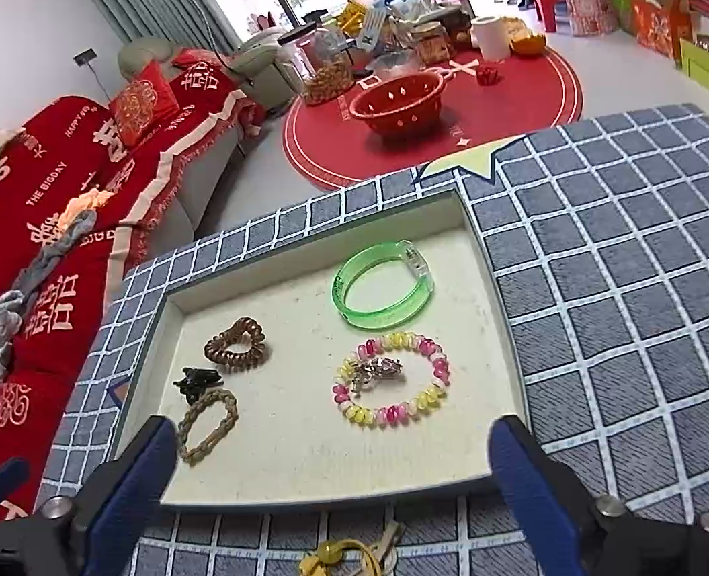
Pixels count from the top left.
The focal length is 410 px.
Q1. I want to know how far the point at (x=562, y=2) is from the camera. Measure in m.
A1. 1.788 m.

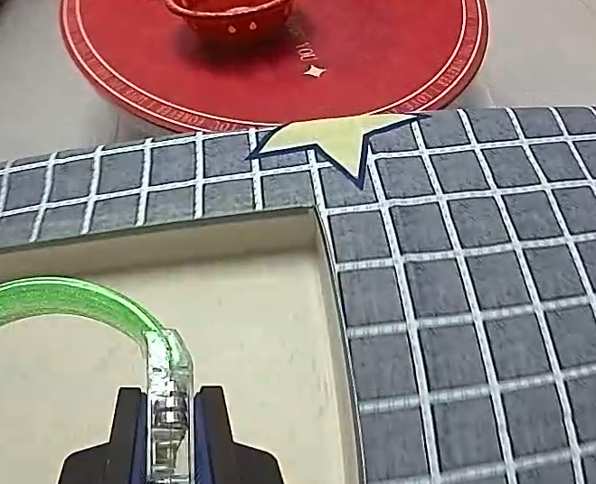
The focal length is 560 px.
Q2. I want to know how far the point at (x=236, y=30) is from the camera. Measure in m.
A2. 0.633 m.

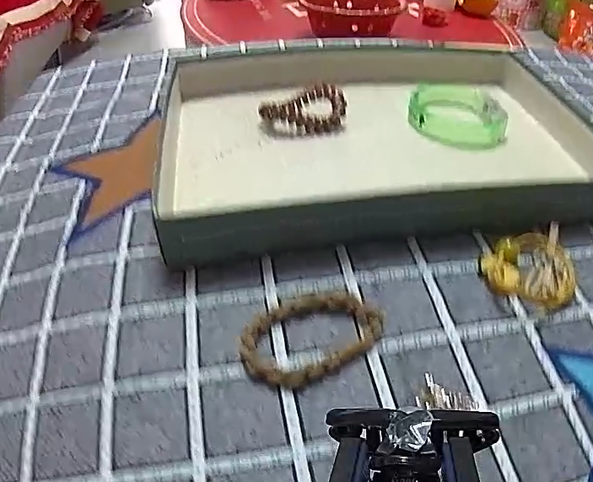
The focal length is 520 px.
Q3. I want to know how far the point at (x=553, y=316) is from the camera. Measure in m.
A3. 0.232 m.

